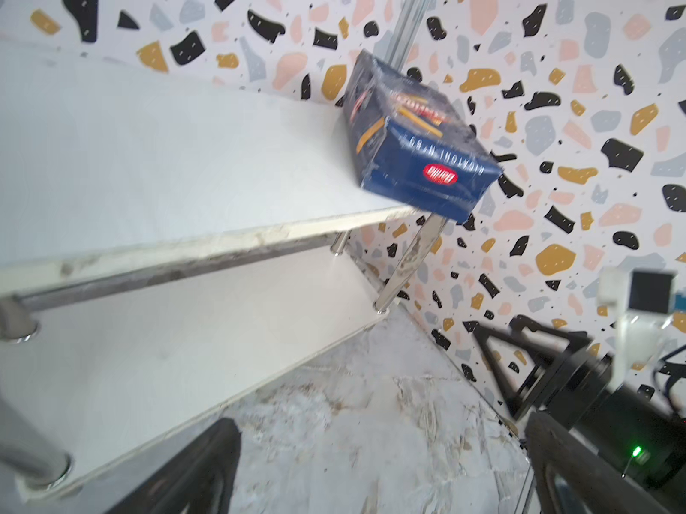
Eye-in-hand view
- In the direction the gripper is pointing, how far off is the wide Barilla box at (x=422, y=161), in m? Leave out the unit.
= 0.220
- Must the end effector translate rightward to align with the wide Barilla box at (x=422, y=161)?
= yes
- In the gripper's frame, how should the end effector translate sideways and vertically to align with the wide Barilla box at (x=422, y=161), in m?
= 0.039 right / 0.052 up
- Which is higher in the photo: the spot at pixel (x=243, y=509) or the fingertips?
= the fingertips
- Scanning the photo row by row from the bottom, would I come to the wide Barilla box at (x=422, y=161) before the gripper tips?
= no
